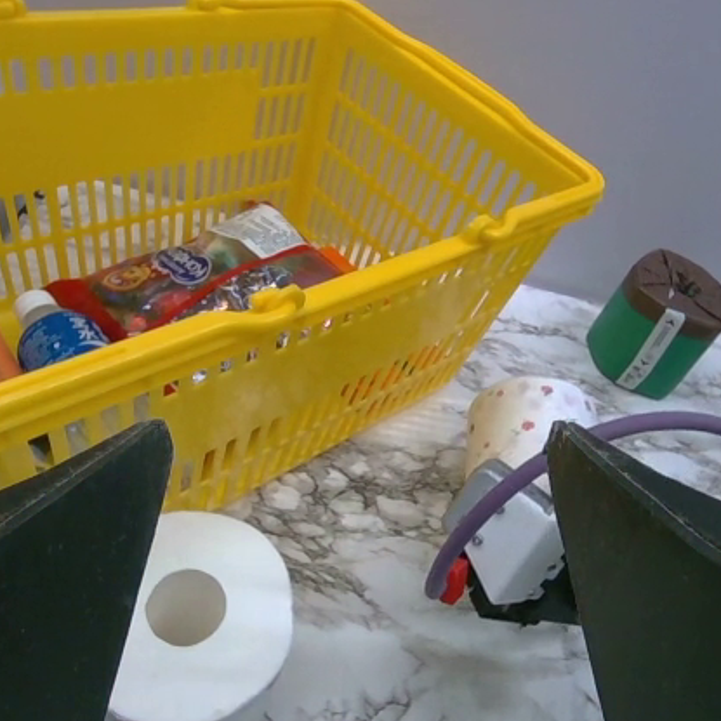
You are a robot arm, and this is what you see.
### From the camera's perspective, is 'to the right of the small bottle at (58,334)' a wrong description of where the green roll at (668,311) is?
no

### A robot ignoring depth compares the image sizes of the green roll at (668,311) and the white paper towel roll at (209,641). Would it underestimate or overestimate the true size of the white paper towel roll at (209,641) relative to the green roll at (668,311)?
overestimate

### Does the white paper towel roll at (209,641) miss out on being the less distant of it and the green roll at (668,311) from the lens?
no

### If you subtract the horizontal image position of the white paper towel roll at (209,641) from that of the green roll at (668,311), measured from the left edge, is the result positive?
yes

### If you listed the objects in the order a Hebrew reader scans a line, which comes first, the small bottle at (58,334) or the white paper towel roll at (209,641)?
the white paper towel roll

